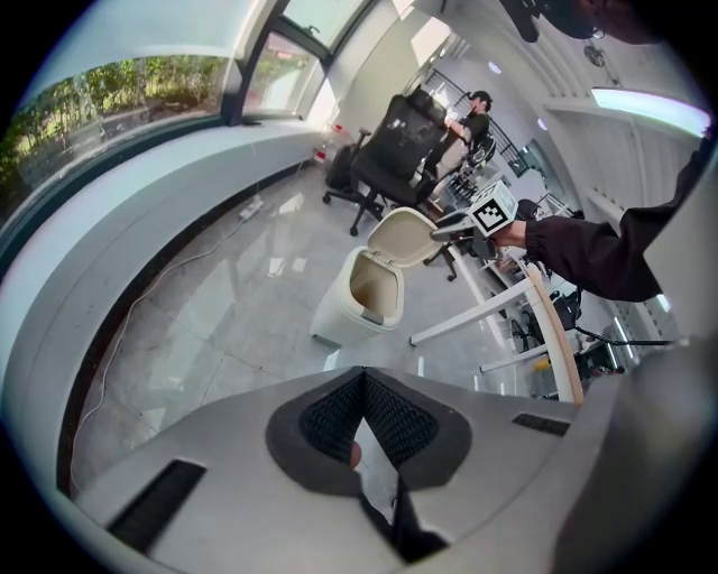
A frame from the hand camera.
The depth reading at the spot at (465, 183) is 4.20 meters.
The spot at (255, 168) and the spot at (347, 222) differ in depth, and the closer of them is the spot at (255, 168).
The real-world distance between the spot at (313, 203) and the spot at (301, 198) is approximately 0.10 meters.
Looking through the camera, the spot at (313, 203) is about 1.19 meters away.
